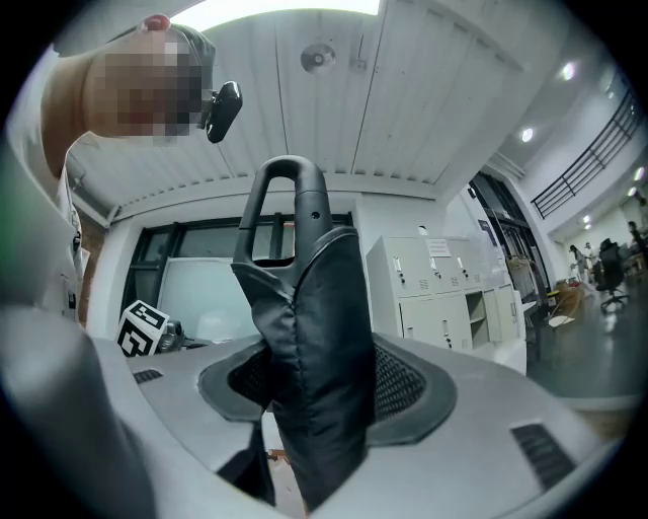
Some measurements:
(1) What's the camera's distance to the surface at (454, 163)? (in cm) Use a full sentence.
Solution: The camera is separated from the surface at (454, 163) by 137.8 cm.
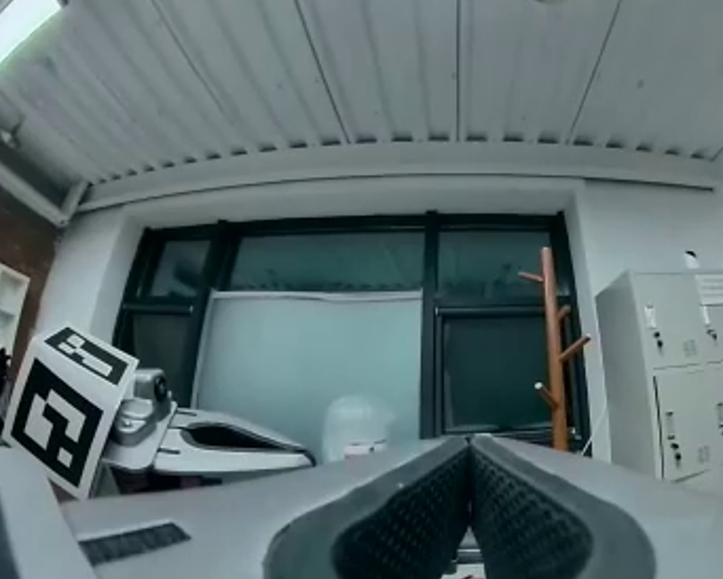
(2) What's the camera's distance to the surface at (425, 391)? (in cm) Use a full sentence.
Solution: The camera is separated from the surface at (425, 391) by 175.1 cm.
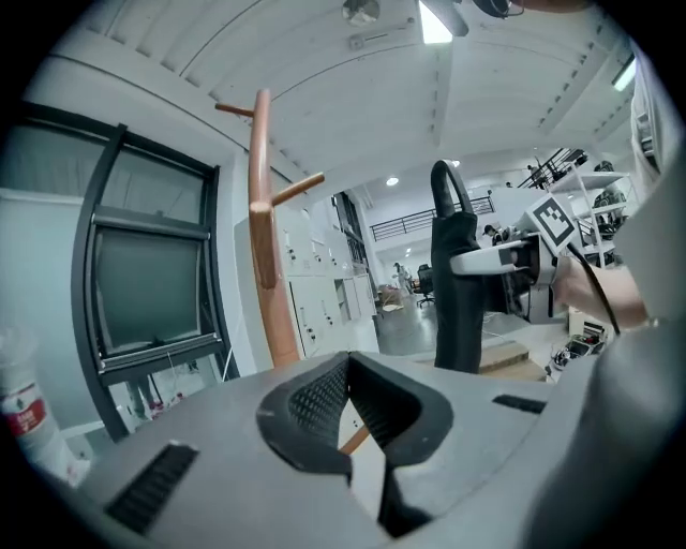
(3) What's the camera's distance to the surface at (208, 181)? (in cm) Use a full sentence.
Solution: The camera is separated from the surface at (208, 181) by 114.5 cm.
